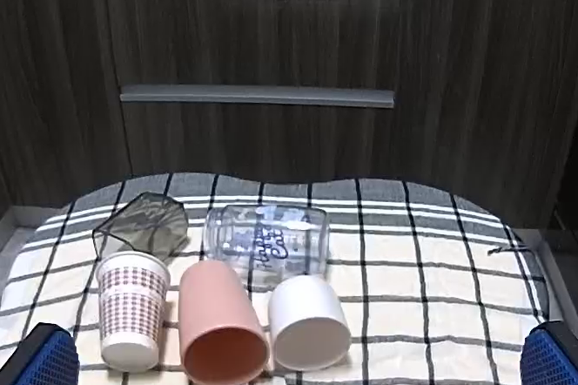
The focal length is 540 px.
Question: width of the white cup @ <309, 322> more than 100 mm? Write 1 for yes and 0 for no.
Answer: 0

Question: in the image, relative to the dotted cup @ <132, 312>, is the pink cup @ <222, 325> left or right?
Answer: right

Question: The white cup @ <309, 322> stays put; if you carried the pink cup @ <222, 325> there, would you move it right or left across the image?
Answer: right

